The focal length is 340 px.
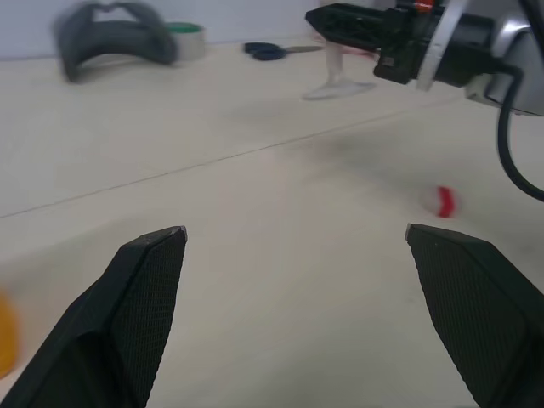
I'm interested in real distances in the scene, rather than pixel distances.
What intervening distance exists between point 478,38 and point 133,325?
0.918 feet

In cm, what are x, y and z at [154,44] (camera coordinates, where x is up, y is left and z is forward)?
(26.8, 19.3, 53.9)

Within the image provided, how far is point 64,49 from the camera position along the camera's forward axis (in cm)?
48.2

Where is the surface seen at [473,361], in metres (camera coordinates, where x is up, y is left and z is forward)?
(-0.033, -0.043, 0.071)

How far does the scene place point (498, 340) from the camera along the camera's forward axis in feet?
0.211

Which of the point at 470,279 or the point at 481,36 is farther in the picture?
the point at 481,36

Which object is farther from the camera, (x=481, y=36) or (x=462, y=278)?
(x=481, y=36)

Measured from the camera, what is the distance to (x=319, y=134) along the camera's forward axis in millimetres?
432

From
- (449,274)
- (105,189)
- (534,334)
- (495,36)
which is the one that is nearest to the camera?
(534,334)

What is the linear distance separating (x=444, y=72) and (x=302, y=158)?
0.171m

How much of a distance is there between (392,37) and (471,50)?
0.185 ft

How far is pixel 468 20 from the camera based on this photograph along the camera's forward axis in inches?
9.23

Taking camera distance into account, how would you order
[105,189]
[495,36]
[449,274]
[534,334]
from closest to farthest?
[534,334], [449,274], [495,36], [105,189]

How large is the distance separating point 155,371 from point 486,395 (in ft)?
0.233

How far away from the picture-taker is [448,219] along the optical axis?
315 millimetres

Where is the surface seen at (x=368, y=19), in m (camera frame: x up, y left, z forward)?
(0.147, -0.075, 0.256)

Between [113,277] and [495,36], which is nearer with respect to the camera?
[113,277]

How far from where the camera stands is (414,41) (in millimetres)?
248

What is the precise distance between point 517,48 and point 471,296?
232 millimetres

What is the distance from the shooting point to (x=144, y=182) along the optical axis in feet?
1.084

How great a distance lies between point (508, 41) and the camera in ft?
0.733

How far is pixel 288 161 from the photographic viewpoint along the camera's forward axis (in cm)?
37.7

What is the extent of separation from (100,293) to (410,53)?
0.271 m
